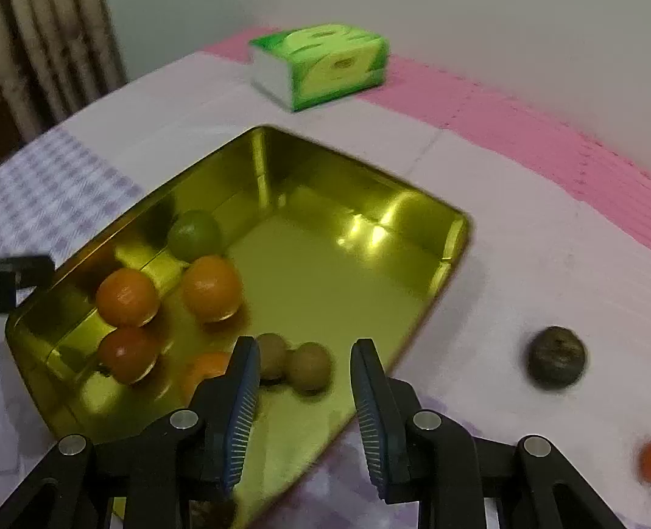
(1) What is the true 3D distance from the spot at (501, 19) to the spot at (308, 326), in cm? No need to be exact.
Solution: 43
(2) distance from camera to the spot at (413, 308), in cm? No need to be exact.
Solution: 23
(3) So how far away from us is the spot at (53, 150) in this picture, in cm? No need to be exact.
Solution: 35
